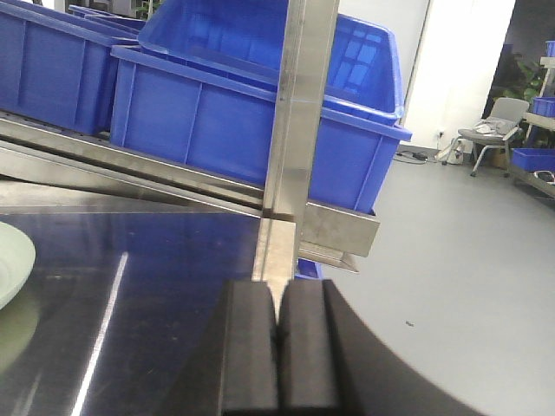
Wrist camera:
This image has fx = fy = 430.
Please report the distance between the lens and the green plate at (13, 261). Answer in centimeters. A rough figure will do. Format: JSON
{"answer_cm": 39}

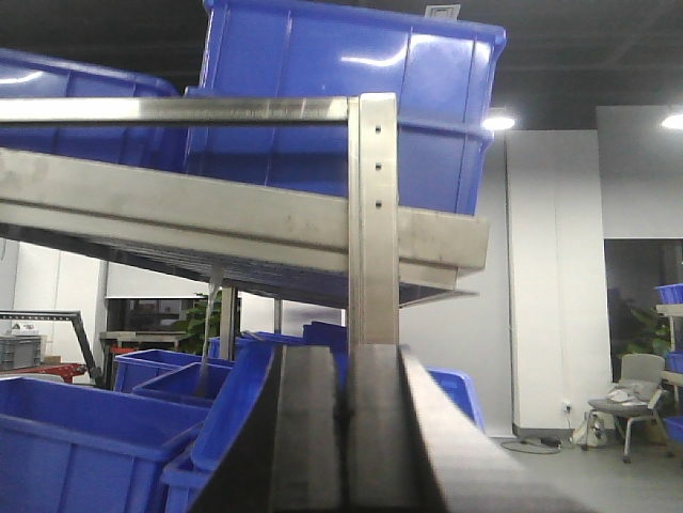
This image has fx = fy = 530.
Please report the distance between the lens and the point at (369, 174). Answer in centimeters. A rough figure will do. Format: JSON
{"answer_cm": 68}

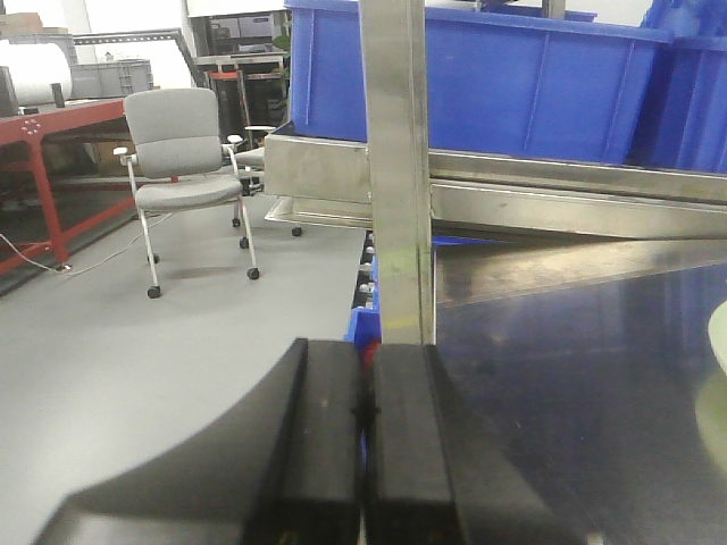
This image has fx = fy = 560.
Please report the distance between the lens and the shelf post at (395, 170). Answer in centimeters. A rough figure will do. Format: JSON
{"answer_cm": 60}

